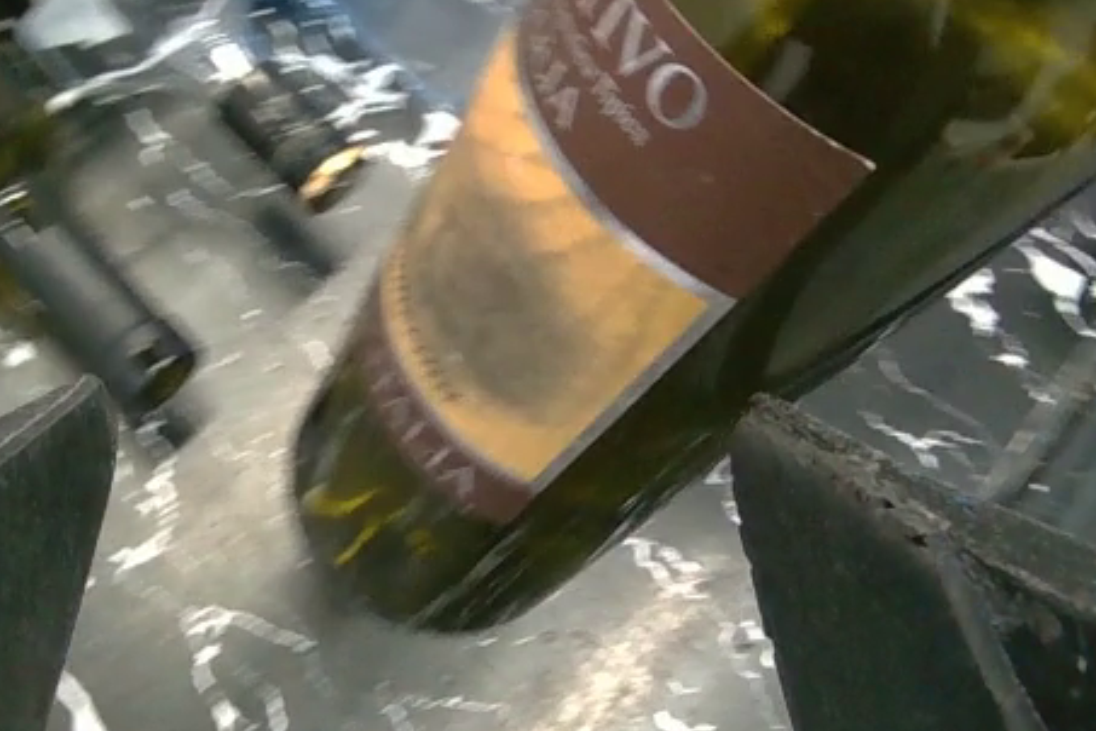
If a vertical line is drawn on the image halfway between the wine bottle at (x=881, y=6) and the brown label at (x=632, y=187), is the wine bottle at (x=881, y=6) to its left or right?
Right.
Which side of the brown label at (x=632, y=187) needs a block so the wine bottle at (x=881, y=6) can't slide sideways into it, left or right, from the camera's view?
Right.
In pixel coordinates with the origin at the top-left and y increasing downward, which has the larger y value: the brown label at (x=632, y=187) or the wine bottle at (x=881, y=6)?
The brown label.
